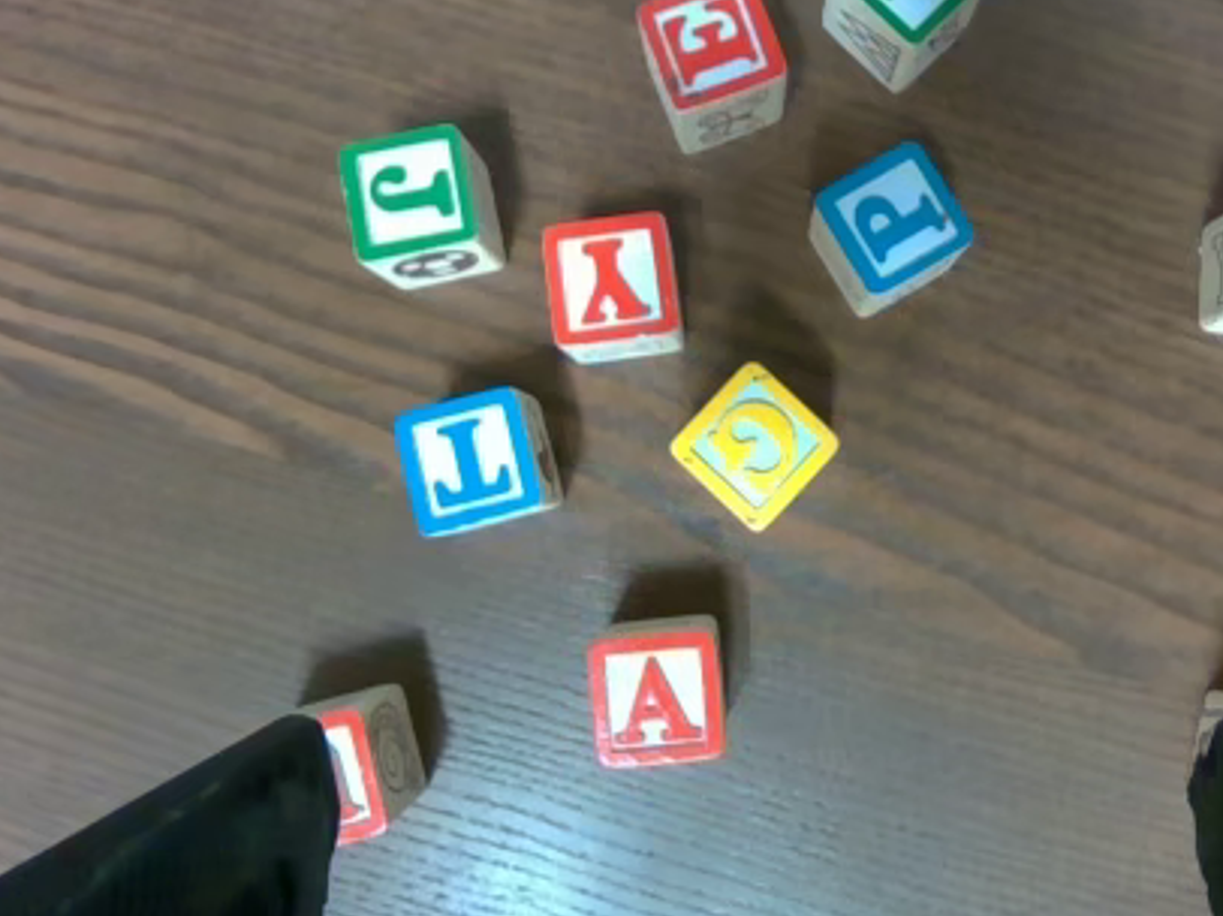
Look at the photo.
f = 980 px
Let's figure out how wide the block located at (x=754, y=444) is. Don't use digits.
Three centimetres.
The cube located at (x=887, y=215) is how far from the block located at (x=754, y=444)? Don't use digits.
Six centimetres.
